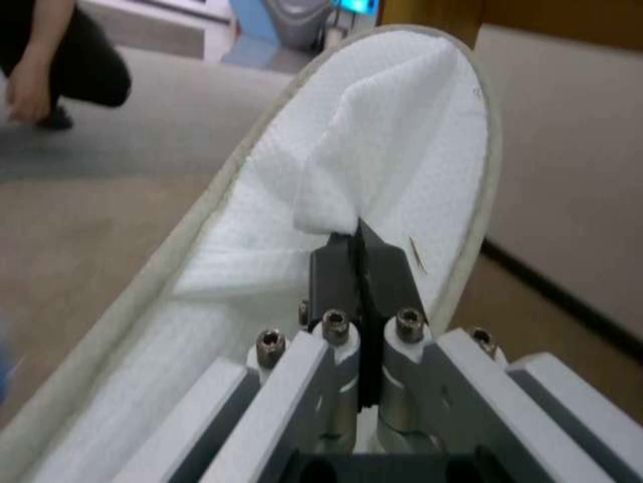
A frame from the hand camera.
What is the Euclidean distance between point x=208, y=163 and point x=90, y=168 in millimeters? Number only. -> 379
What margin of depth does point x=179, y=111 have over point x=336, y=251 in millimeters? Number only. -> 1538
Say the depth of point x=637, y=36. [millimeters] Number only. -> 704
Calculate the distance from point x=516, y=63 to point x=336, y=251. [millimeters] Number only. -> 1248
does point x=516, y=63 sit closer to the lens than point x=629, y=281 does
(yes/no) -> No
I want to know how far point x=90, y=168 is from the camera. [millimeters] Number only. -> 1004
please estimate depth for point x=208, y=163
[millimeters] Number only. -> 1233
